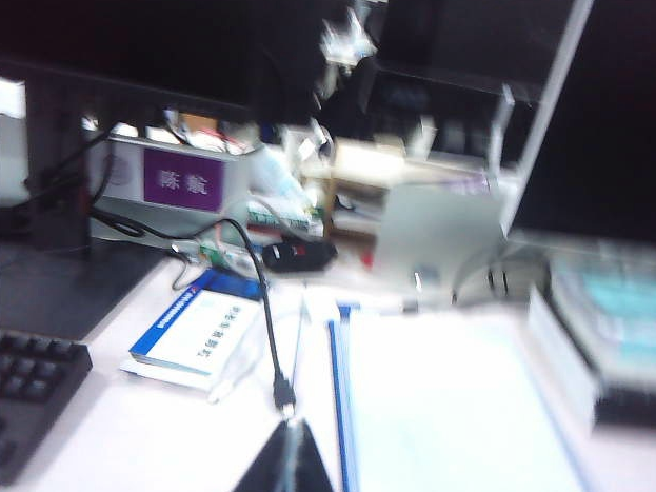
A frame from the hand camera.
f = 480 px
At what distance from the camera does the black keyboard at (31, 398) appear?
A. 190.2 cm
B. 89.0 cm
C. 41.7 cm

C. 41.7 cm

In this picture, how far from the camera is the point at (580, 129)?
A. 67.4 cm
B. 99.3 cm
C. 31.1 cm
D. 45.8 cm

D. 45.8 cm

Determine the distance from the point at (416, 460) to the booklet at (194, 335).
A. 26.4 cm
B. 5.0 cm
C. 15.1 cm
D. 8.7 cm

A. 26.4 cm

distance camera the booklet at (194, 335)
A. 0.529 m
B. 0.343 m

A. 0.529 m

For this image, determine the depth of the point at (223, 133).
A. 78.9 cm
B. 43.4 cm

A. 78.9 cm

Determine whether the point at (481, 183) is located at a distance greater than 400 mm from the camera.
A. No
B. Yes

B. Yes

